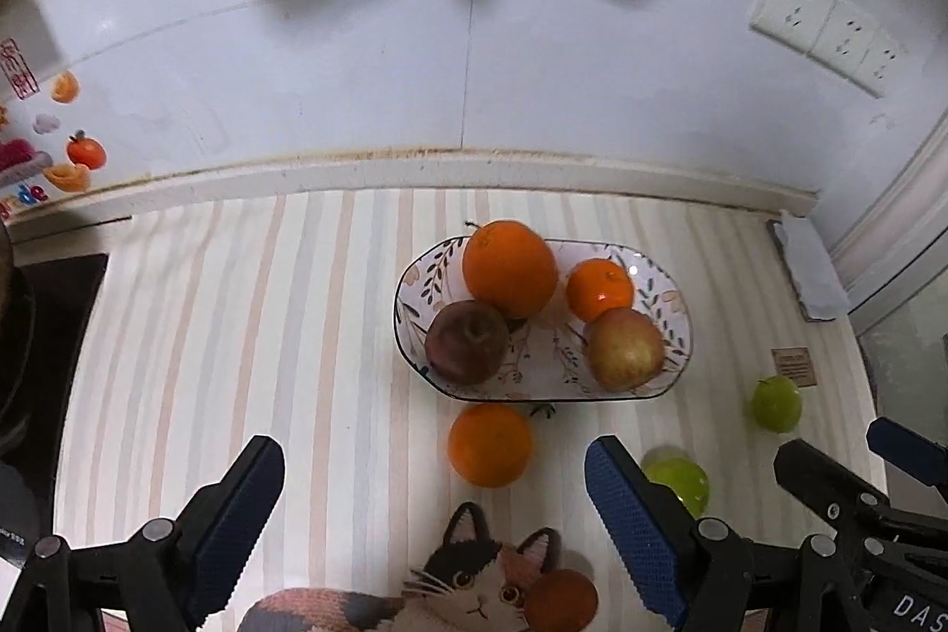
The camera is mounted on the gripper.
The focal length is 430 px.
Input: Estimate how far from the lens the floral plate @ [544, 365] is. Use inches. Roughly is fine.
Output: 14 in
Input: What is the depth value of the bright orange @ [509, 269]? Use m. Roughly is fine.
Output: 0.33 m
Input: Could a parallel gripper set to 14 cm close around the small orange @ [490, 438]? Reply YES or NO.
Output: YES
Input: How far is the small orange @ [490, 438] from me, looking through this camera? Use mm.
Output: 292 mm
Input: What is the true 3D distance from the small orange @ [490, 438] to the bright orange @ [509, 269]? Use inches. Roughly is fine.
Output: 5 in
